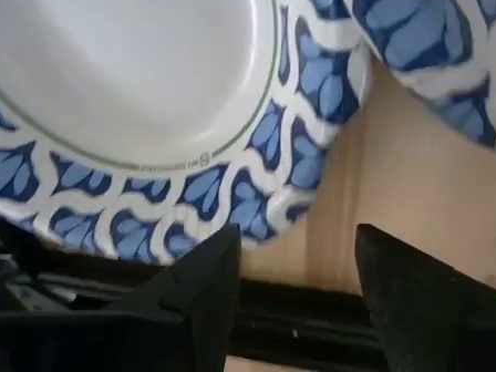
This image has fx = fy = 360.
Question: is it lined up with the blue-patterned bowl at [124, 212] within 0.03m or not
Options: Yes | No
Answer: No

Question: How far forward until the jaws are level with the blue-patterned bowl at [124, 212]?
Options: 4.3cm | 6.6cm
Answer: 4.3cm

